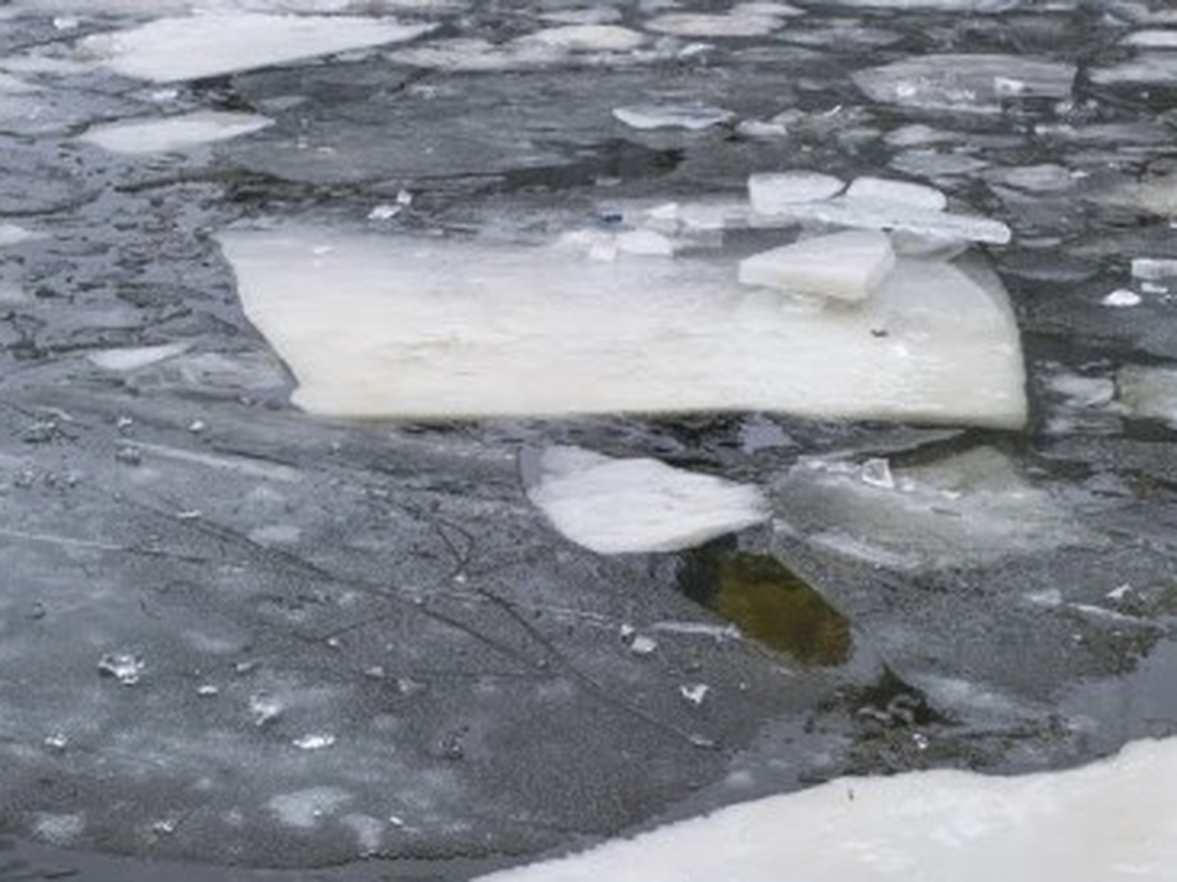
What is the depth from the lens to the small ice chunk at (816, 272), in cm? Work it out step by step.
Opposite edges: (737, 267), (894, 267)
Real span across the view ≈ 35.0 cm
Span in the image = 894 − 737 = 157 px
Focal length ≈ 2100 px
Distance from the camera = focal length × real span / span in the image = 2100 × 35.0 / 157 = 468.2 cm
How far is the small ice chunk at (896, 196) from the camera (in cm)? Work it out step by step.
Opposite edges: (847, 187), (947, 201)
Real span across the view ≈ 25.6 cm
Span in the image = √((947 − 847)² + (201 − 187)²) = 101 px
Distance from the camera = focal length × real span / span in the image = 2100 × 25.6 / 101 = 532.3 cm
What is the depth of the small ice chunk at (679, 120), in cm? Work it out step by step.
Opposite edges: (612, 116), (732, 118)
Real span across the view ≈ 35.3 cm
Span in the image = √((732 − 612)² + (118 − 116)²) = 120 px
Distance from the camera = focal length × real span / span in the image = 2100 × 35.3 / 120 = 617.8 cm
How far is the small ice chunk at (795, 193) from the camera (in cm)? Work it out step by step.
Opposite edges: (746, 193), (843, 189)
Real span across the view ≈ 24.8 cm
Span in the image = √((843 − 746)² + (193 − 189)²) = 97 px
Distance from the camera = focal length × real span / span in the image = 2100 × 24.8 / 97 = 536.9 cm
